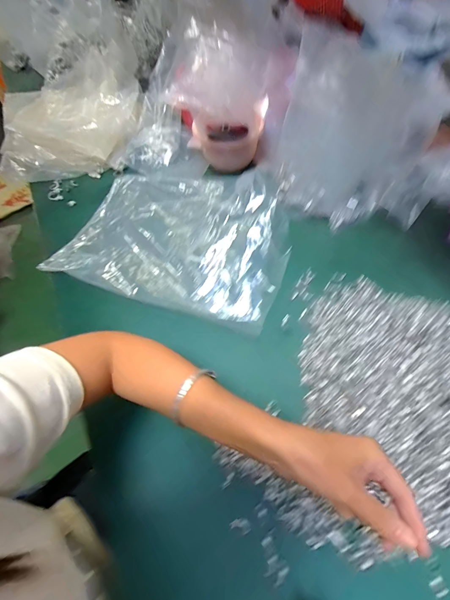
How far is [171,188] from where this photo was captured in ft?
1.807

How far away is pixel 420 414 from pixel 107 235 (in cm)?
55.6

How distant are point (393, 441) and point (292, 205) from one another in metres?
0.411

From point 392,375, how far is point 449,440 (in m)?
0.090

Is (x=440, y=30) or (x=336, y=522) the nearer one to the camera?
(x=336, y=522)

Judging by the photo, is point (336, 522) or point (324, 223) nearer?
point (336, 522)

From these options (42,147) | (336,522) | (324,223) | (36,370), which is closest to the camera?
(36,370)

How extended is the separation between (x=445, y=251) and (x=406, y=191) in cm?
12.7

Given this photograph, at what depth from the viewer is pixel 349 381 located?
38.2 cm

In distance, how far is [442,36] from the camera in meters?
0.563

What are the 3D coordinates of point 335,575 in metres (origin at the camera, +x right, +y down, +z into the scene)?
(0.115, 0.286, 0.301)

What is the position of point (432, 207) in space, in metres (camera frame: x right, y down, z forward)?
(0.370, -0.166, 0.519)

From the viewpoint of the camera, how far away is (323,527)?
1.049ft

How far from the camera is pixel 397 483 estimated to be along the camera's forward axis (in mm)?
232

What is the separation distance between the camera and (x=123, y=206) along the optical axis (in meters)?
0.577

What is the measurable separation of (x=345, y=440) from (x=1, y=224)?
193.7 centimetres

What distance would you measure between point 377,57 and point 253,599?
35.15 inches

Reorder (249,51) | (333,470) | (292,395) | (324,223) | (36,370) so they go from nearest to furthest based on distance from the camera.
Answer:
(333,470) < (36,370) < (292,395) < (324,223) < (249,51)

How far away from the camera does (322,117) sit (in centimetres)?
57.7

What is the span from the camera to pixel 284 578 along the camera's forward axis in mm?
301

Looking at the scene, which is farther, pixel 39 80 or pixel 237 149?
pixel 39 80

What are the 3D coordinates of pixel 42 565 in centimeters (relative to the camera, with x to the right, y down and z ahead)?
(-11.7, 17.0, 18.6)

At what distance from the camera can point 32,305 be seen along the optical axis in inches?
53.62
